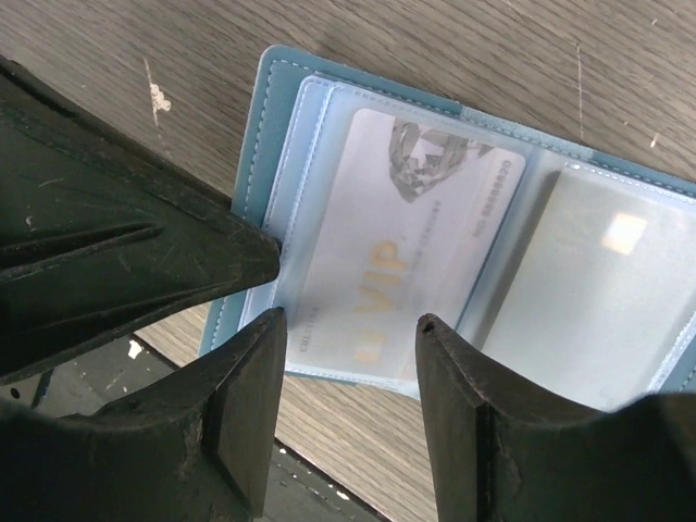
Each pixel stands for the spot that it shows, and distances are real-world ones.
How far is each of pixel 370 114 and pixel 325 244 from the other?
0.04 metres

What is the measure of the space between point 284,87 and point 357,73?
2.0cm

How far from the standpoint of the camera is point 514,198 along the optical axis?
0.449 feet

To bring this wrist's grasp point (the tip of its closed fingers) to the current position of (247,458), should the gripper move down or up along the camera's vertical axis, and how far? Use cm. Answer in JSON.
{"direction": "down", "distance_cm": 2.1}

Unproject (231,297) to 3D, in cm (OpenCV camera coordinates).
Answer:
(-3.6, 1.1, 14.6)

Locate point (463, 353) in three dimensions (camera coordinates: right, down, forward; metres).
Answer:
(0.026, 0.021, 0.104)

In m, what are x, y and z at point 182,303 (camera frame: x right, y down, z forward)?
(-0.044, 0.011, 0.126)

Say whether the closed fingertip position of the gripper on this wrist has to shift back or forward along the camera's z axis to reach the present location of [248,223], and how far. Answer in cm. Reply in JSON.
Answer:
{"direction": "back", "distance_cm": 2.0}

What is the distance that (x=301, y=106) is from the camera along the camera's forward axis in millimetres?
124

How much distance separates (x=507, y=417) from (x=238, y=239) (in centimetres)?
8.6

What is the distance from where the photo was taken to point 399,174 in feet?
0.43

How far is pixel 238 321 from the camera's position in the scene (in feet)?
0.49

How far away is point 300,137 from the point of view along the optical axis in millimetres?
127

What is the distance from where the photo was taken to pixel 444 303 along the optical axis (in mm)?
148

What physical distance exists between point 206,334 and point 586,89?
0.450ft

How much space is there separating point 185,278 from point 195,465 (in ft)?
0.22

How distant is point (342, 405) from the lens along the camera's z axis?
191 mm

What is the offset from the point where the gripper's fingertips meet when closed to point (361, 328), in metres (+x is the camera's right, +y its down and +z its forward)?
(0.004, 0.002, 0.003)

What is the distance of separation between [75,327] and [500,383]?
0.323 ft

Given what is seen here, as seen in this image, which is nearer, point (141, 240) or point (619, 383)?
point (141, 240)

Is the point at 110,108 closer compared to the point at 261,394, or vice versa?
the point at 261,394

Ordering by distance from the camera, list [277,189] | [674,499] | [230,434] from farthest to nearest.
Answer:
1. [277,189]
2. [230,434]
3. [674,499]

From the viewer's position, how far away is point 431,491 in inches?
7.46

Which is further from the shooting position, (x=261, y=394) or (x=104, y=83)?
(x=104, y=83)

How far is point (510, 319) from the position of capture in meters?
0.15

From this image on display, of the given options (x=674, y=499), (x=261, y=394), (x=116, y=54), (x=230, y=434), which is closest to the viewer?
(x=674, y=499)

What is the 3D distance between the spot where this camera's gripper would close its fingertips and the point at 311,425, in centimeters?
7.1
